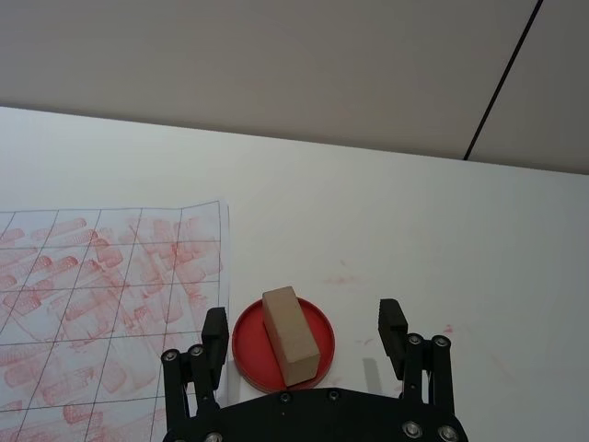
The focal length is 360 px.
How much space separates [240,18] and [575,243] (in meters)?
0.358

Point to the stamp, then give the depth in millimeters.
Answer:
[288,335], 190 millimeters

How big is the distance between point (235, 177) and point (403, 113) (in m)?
0.191

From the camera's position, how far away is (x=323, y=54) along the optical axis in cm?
33.7

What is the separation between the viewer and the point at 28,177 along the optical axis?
29.8 centimetres

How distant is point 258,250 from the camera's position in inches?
10.70

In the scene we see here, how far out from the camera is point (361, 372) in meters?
0.216

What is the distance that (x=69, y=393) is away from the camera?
7.45 inches

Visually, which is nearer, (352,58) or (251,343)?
(251,343)

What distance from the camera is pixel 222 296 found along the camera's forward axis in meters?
0.241

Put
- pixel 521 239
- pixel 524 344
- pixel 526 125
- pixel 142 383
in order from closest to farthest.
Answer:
pixel 142 383 < pixel 524 344 < pixel 521 239 < pixel 526 125

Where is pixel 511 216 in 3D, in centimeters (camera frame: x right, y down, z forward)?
(19.8, -0.4, 33.1)

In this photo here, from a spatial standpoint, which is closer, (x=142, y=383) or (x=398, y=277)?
(x=142, y=383)

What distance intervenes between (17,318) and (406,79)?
367 mm

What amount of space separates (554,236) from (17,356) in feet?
1.348

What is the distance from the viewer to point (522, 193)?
35.6 cm

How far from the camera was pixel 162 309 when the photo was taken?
22.9cm

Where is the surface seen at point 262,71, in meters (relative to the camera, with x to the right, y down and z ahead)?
(-0.033, -0.146, 0.349)
